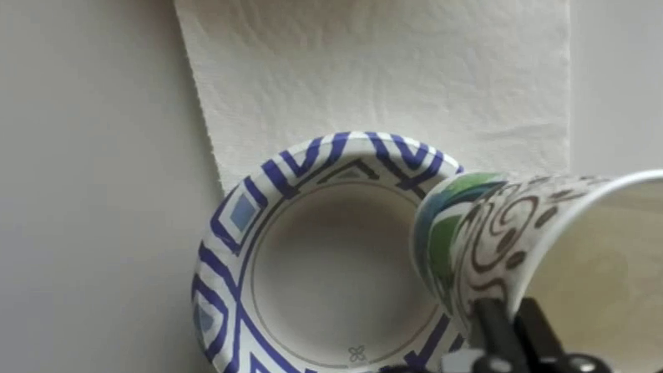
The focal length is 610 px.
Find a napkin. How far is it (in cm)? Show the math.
Position in the image: (418, 54)
Edges: (194, 79), (567, 79)
Size in pixels = 567 - 194 = 373 px
Physical size ≈ 18.0 cm
Distance = focal length · physical size / size in pixels = 610 · 18.0 / 373 = 29.4 cm
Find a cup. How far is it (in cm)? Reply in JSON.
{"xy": [630, 251], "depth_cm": 20.3}
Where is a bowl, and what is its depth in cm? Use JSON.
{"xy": [318, 314], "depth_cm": 31.3}
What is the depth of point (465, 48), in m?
0.291
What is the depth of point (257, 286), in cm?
29.8
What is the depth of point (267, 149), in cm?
28.3
